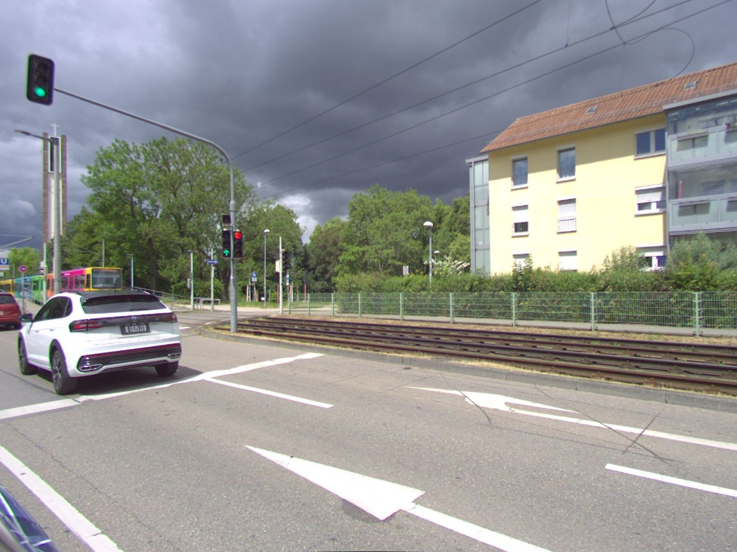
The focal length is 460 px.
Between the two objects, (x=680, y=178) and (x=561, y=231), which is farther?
(x=561, y=231)

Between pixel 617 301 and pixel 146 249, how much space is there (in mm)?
49999

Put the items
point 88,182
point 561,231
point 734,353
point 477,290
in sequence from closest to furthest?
point 734,353 → point 477,290 → point 561,231 → point 88,182

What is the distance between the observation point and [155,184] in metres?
46.7

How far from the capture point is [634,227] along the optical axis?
21538 millimetres

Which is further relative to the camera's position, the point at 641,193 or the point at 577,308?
the point at 641,193

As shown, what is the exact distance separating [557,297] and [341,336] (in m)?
7.88

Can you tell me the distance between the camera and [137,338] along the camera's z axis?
6035mm

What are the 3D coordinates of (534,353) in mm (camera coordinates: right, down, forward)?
(3578, 1641, 9913)

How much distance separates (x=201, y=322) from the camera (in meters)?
6.82

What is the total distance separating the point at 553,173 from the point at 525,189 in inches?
63.6

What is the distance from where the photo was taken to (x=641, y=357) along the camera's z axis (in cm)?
932

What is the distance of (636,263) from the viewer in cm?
1732

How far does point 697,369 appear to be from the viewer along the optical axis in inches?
309

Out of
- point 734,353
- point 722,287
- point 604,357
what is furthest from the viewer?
point 722,287

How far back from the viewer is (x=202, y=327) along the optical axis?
688cm

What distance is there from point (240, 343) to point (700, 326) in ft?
42.8

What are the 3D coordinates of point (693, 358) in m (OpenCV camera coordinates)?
(6.15, 1.51, 8.71)

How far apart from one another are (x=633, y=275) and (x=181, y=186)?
142 ft

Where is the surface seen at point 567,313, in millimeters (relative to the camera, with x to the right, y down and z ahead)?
(6980, 1279, 16127)

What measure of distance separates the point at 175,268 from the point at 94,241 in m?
19.3

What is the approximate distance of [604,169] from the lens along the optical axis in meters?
22.5

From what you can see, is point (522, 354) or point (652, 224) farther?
point (652, 224)
